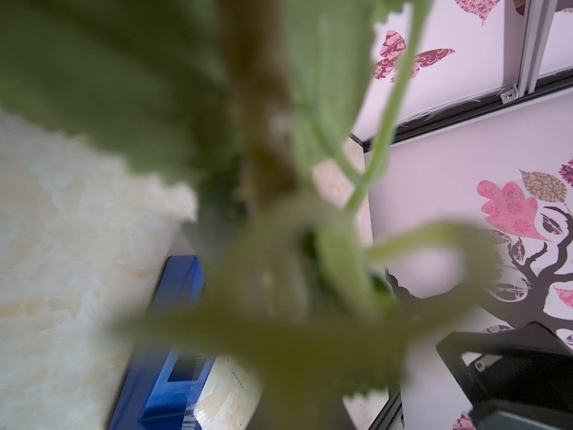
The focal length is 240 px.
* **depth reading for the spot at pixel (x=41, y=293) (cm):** 20
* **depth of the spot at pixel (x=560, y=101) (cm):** 54
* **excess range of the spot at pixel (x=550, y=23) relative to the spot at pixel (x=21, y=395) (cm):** 20
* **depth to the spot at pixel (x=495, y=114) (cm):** 63
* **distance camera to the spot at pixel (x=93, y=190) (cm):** 23
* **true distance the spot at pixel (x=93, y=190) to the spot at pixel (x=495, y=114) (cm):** 88
